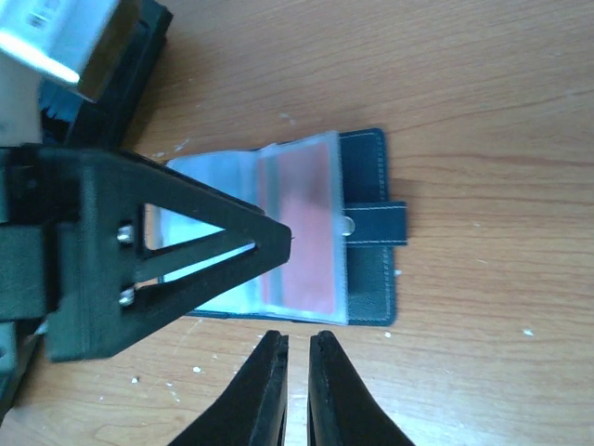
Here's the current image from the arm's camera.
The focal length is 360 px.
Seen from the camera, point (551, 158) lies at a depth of 0.164 m.
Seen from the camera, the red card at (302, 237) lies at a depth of 0.191 m.
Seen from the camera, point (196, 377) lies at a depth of 0.238 m.
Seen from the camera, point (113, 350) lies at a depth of 0.114 m.
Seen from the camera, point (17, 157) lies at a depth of 0.099 m.
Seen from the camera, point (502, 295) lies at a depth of 0.170 m.
